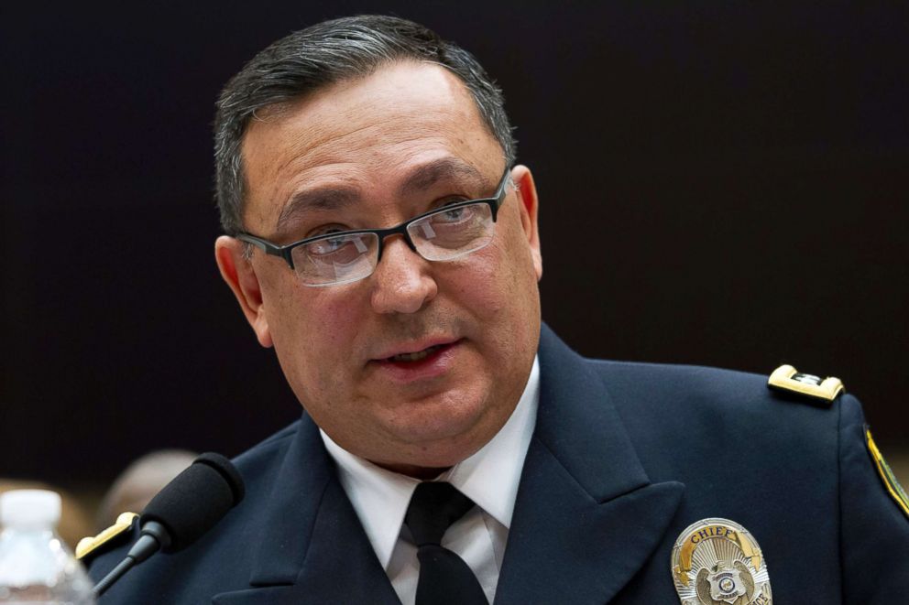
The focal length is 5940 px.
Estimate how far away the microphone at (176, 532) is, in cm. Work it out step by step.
Edges: (94, 590), (234, 466)
Real span parallel to the image plane ≈ 9.6 cm
Span in the image = sqrt((234 - 94)^2 + (590 - 466)^2) = 187 px
Distance from the camera = focal length * real span / span in the image = 5940 * 9.6 / 187 = 304.9 cm
